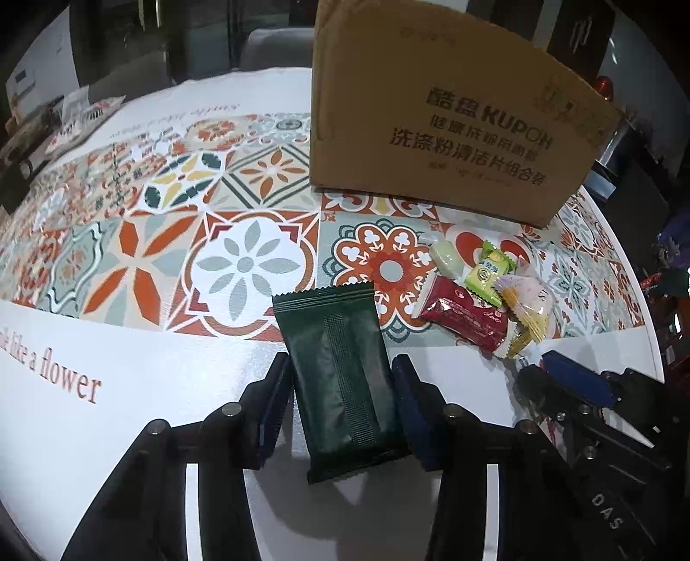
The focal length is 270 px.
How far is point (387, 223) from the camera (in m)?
0.183
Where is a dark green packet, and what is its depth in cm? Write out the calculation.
Location: (329, 328)
Opposite edges: (295, 389), (390, 370)
Span in the image = sqrt((390 - 295)^2 + (389 - 370)^2) = 97 px
Physical span: about 4.2 cm
Depth = focal length * physical span / span in the image = 270 * 4.2 / 97 = 11.7 cm
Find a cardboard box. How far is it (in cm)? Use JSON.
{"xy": [432, 102], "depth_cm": 12.0}
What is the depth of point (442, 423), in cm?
7.2
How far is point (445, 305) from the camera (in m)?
0.134
